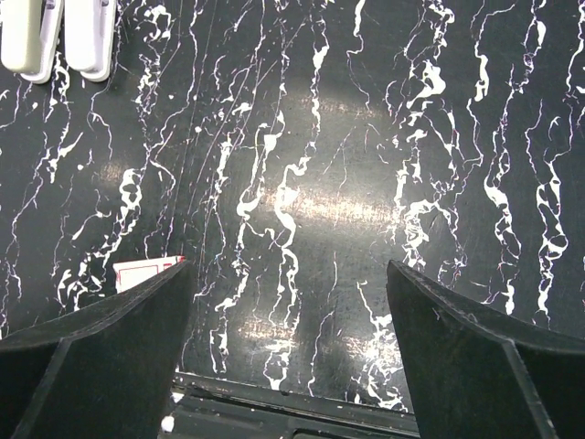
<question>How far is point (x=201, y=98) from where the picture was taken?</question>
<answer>39.3 cm</answer>
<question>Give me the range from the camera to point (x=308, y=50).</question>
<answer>39.4 cm</answer>
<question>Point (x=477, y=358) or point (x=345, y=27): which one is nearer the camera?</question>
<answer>Point (x=477, y=358)</answer>
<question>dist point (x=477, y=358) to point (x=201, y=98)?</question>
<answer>38.4 cm</answer>
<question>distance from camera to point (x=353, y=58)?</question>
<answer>39.2 cm</answer>
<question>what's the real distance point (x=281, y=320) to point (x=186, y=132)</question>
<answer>22.7 cm</answer>
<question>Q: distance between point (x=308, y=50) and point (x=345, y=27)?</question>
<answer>4.8 cm</answer>
